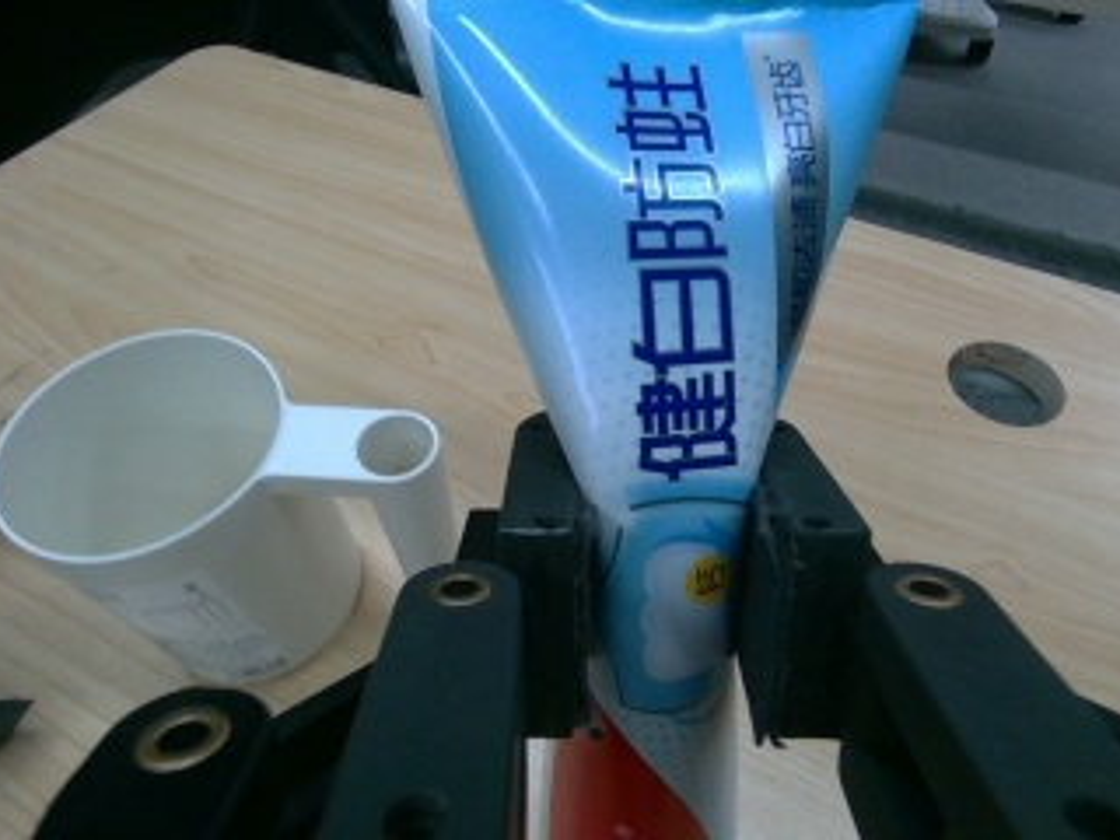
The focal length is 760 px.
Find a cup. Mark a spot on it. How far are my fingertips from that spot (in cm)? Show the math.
Where the fingertips would meet: at (646, 464), depth ≈ 11.2 cm
Cup: at (152, 498), depth ≈ 24.7 cm
Ahead = object depth - fingertip depth = 24.7 - 11.2 = 13.5 cm
Right of the fingertips ≈ -15.0 cm
Down from the fingertips ≈ 1.9 cm
Distance = √(ahead² + right² + down²) = √(13.5² + (-15.0)² + 1.9²) = 20.3 cm
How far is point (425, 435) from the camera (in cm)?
20.2
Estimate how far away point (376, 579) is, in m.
0.276
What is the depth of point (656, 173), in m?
0.074
